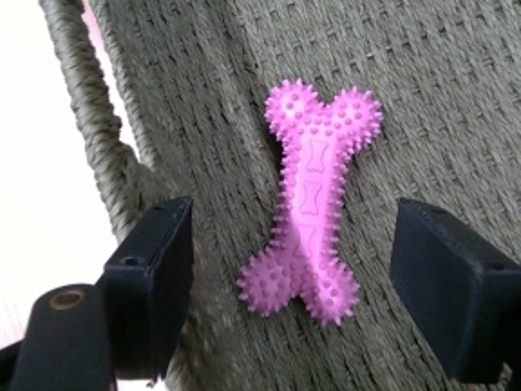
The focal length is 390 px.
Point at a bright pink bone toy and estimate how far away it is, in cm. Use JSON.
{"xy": [315, 216], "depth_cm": 18.6}
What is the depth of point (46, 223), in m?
0.234
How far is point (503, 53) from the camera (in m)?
0.211
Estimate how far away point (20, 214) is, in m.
0.237
